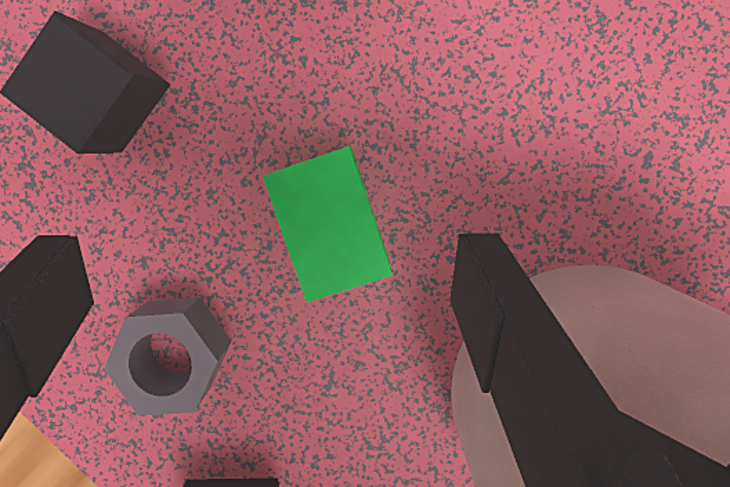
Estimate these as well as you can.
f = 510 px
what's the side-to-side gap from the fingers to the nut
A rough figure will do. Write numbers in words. five centimetres left
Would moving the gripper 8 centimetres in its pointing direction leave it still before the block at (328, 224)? no
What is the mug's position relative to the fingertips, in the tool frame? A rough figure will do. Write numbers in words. seven centimetres right, one centimetre down, one centimetre back
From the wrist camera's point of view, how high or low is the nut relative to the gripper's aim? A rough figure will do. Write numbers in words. seven centimetres down
